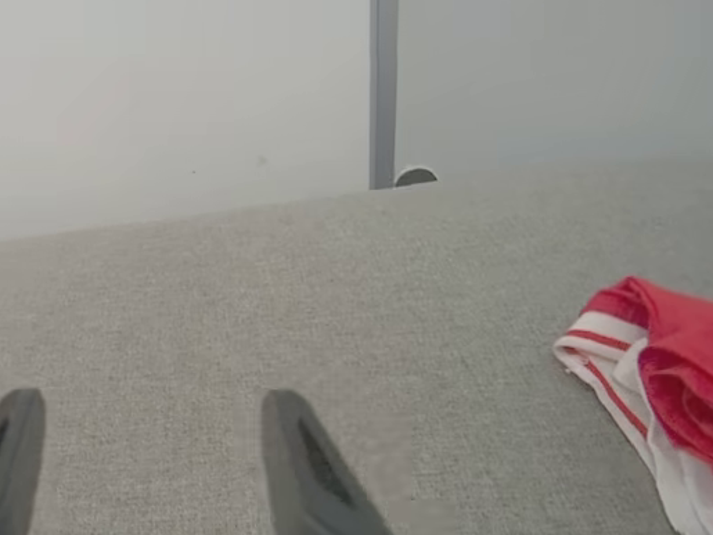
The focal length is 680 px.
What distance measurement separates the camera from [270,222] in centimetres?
44.8

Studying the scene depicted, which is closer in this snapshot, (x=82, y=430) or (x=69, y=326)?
(x=82, y=430)

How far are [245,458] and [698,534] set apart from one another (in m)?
0.148

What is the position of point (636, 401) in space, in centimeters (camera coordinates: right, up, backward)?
(10.3, -5.2, -30.4)

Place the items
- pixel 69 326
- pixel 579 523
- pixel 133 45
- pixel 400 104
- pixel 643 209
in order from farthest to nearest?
1. pixel 400 104
2. pixel 133 45
3. pixel 643 209
4. pixel 69 326
5. pixel 579 523

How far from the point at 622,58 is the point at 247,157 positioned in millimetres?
352

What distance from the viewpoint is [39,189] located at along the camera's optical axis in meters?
0.627

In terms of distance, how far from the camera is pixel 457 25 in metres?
0.679

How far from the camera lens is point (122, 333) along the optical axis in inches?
13.07

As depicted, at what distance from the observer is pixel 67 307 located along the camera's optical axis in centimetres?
35.3

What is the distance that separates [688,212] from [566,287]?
0.114 metres

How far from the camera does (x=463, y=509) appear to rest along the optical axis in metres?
0.259

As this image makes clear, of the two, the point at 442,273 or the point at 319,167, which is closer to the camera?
the point at 442,273

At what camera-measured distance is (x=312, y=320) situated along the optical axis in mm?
345

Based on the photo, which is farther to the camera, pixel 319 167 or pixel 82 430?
pixel 319 167

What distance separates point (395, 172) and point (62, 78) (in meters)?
0.342

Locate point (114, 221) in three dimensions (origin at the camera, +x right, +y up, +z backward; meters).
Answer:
(-0.239, 0.048, -0.662)

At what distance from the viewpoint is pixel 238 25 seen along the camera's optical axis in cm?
59.2

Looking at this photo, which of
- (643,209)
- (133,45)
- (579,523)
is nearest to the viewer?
(579,523)

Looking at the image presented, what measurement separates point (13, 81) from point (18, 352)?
35.6 cm

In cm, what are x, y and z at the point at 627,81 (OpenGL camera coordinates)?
(24.0, 17.2, -74.0)

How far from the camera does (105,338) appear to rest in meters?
0.328

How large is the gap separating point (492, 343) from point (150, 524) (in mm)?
172
